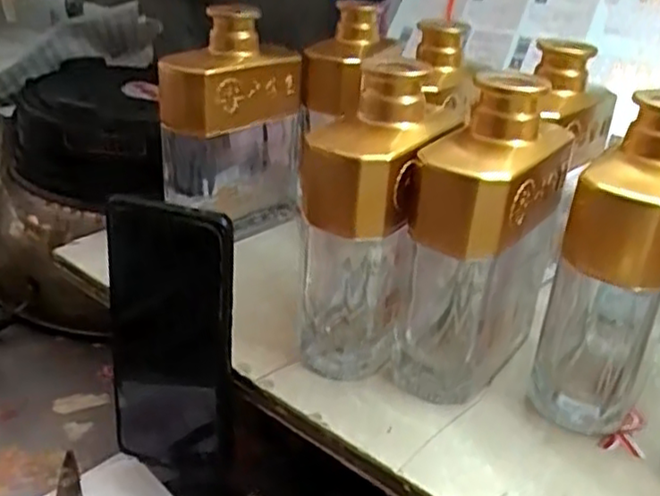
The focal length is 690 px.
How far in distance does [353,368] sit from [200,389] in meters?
0.249

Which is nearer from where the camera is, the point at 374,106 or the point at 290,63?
the point at 374,106

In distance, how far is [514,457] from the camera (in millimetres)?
349

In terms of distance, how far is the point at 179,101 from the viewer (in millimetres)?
466

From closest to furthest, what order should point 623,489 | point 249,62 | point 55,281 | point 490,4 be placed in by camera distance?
point 623,489 < point 249,62 < point 55,281 < point 490,4

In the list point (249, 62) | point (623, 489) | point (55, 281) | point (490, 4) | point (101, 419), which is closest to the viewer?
point (623, 489)

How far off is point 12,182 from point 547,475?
536mm

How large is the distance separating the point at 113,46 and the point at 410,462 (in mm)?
602

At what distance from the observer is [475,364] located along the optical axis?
387 mm

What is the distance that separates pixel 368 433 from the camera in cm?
35.8

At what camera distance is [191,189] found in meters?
0.550

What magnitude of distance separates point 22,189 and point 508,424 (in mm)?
488

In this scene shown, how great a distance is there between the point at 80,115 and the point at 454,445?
41.5cm

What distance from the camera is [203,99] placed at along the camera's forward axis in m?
0.460

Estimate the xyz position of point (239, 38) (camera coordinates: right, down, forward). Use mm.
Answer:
(-62, -143, 472)

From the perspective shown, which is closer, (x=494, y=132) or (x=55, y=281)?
(x=494, y=132)

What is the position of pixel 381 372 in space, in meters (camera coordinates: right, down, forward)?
(0.030, 0.072, 0.403)

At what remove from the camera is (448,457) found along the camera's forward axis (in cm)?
34.5

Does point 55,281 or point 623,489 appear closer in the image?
point 623,489

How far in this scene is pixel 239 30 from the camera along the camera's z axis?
0.479 m

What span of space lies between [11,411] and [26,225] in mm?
199

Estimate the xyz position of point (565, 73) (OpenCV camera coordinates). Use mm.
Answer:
(151, -111, 442)

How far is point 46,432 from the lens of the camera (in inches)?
20.69
